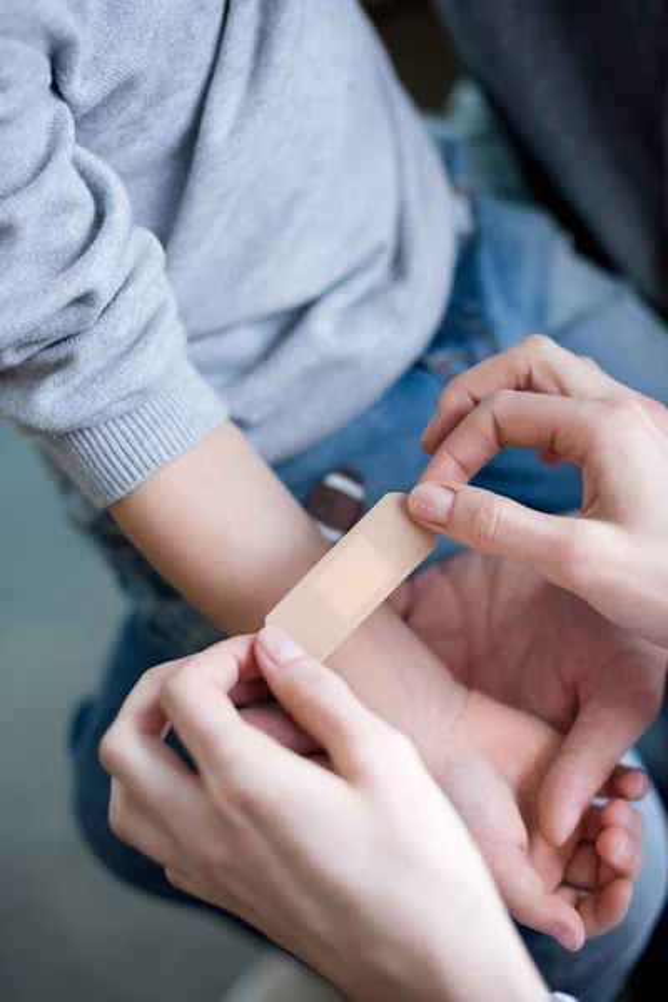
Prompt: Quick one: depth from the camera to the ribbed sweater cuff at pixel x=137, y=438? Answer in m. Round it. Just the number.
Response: 0.58

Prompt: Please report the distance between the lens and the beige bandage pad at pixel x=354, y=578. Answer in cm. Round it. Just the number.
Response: 57

